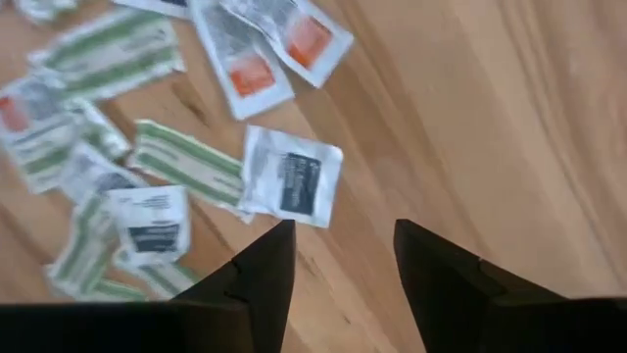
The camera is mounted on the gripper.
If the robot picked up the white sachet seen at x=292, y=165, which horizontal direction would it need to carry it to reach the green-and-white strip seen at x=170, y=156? left
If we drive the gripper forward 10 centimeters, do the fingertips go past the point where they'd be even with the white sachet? yes
